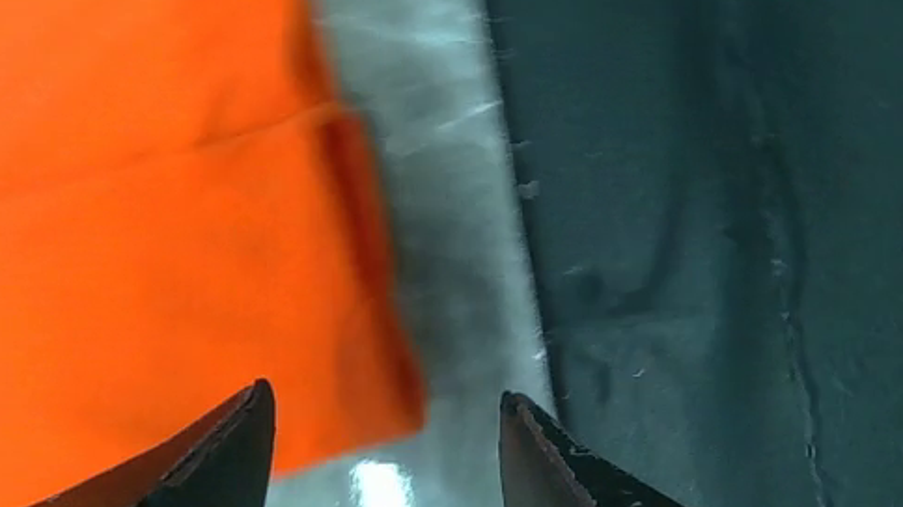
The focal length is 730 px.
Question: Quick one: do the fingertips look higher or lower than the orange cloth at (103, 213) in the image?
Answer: Lower

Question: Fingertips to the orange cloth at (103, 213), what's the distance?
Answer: Approximately 11.9 cm

